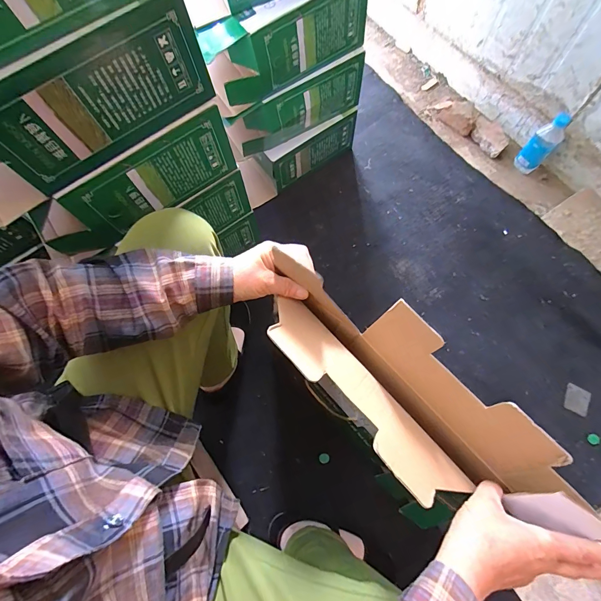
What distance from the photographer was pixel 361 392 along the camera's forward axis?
1.196 ft

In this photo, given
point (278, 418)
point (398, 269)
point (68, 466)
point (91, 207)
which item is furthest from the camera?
point (398, 269)

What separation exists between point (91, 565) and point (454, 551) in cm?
29.1

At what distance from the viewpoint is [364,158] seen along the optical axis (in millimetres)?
1005

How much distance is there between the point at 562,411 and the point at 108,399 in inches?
34.92

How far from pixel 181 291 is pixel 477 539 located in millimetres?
378

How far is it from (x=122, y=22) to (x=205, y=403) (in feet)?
2.12

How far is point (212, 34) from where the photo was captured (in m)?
0.63

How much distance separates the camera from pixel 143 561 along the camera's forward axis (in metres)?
0.26

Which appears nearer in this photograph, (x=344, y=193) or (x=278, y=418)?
(x=278, y=418)

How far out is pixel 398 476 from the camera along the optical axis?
30.8 cm

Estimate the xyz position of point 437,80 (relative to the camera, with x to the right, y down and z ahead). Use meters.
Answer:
(0.449, -0.724, 1.112)

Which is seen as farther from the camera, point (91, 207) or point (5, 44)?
point (91, 207)

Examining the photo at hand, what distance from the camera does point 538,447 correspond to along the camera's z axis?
1.037 ft

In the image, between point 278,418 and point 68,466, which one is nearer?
point 68,466

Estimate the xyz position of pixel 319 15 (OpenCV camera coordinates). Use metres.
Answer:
(0.036, -0.543, 0.645)

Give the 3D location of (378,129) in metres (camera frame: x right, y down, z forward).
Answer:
(0.239, -0.523, 1.033)

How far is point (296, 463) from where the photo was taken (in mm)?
727

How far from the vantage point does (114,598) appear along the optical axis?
0.730 ft

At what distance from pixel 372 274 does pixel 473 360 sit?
0.31 metres

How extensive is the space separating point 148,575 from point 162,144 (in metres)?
0.50

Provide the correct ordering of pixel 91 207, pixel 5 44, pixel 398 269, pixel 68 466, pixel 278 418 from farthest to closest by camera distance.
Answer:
1. pixel 398 269
2. pixel 278 418
3. pixel 91 207
4. pixel 5 44
5. pixel 68 466

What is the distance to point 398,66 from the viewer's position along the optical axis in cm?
115.4
